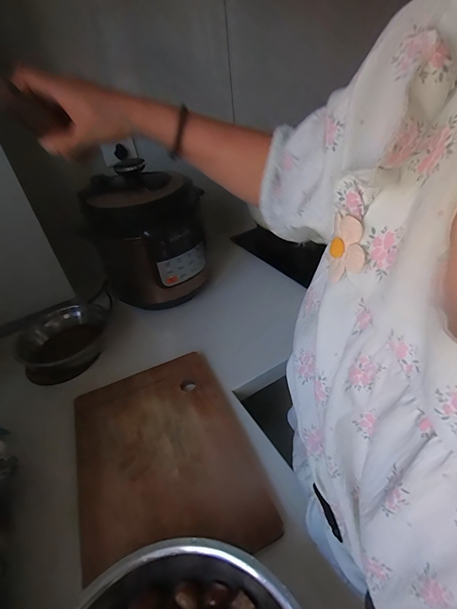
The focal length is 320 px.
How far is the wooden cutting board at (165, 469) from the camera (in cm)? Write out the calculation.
Opposite edges: (196, 352), (233, 545)
Physical span ≈ 31.0 cm
Span in pixels = √((233 − 196)² + (545 − 352)²) = 197 px
Distance from the camera = focal length × physical span ÷ span in pixels = 320 × 31.0 ÷ 197 = 50.4 cm
